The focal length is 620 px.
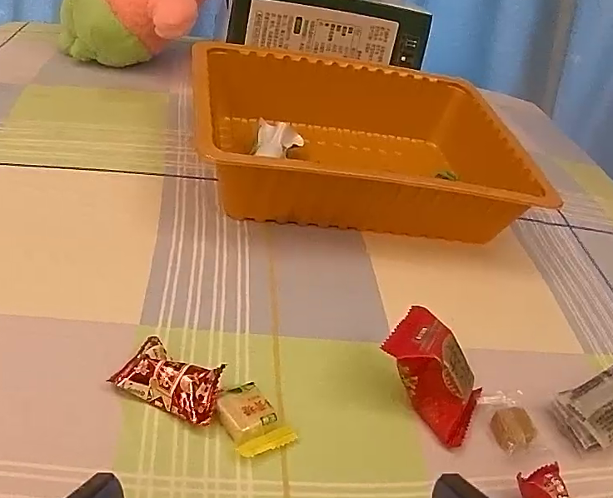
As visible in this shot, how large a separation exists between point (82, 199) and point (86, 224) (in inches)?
1.27

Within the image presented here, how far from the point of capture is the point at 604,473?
30.5 centimetres

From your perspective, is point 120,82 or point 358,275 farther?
point 120,82

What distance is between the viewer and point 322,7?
1.936ft

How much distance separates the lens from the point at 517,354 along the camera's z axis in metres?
0.381

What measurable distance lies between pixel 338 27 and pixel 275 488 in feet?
1.570

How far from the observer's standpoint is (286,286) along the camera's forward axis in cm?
38.8

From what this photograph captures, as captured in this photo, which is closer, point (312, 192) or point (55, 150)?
point (312, 192)

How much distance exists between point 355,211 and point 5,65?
446 millimetres

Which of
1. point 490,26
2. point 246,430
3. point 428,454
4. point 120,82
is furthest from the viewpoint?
point 490,26

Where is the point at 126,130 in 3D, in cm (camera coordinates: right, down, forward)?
(-15.6, -10.7, 52.2)

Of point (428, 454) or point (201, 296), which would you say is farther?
point (201, 296)

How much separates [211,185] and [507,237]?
0.248m

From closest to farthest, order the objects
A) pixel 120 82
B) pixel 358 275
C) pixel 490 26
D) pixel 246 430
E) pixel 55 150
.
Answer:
pixel 246 430
pixel 358 275
pixel 55 150
pixel 120 82
pixel 490 26

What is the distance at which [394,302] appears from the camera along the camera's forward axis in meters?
0.398

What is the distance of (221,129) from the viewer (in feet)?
1.768

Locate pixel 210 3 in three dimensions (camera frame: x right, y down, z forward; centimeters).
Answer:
(-12.6, -33.7, 79.5)

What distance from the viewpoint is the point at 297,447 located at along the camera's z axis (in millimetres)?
283

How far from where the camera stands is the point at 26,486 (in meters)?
0.231

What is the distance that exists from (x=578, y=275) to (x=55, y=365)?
16.03 inches

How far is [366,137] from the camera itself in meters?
0.589

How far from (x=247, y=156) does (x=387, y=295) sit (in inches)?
4.98

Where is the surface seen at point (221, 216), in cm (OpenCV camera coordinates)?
(-6.0, -2.3, 44.0)
